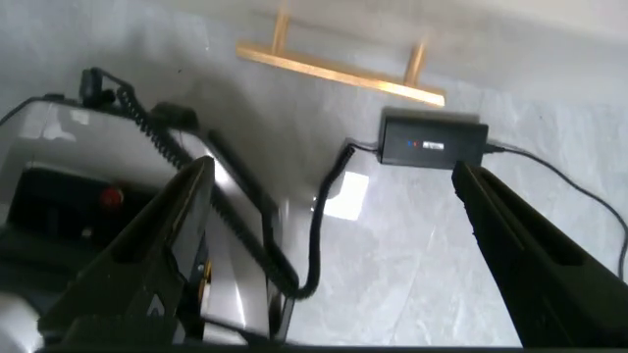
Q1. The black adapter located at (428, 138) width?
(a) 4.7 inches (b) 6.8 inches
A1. a

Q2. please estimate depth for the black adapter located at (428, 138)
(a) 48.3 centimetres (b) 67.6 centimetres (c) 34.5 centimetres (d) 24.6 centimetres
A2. b

